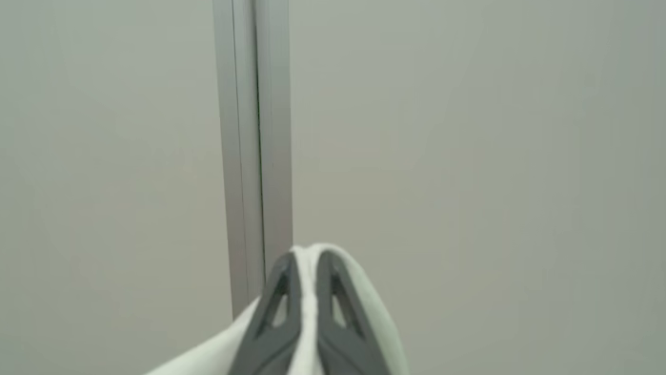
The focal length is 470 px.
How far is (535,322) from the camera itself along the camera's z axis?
43.8 centimetres

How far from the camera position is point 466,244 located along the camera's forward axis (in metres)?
0.43

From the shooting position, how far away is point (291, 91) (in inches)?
17.13

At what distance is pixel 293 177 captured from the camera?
446 mm

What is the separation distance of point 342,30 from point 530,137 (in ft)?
0.62

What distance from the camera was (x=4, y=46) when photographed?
46.2 cm

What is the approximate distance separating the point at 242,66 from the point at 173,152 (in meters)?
0.11

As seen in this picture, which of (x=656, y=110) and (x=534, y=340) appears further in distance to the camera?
(x=534, y=340)

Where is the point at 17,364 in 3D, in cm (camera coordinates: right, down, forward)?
(-37.5, 20.7, 51.1)

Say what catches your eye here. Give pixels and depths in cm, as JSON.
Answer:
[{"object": "vertical metal strip", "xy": [252, 94], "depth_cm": 44.5}]

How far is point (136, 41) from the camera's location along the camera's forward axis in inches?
17.62

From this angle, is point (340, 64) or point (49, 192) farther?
point (49, 192)

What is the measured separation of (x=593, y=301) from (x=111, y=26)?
520 mm

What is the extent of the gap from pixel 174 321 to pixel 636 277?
0.46m

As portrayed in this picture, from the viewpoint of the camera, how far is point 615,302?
1.399 ft

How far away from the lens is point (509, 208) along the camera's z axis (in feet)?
1.40

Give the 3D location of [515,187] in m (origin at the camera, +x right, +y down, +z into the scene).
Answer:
(0.163, 0.001, 0.423)
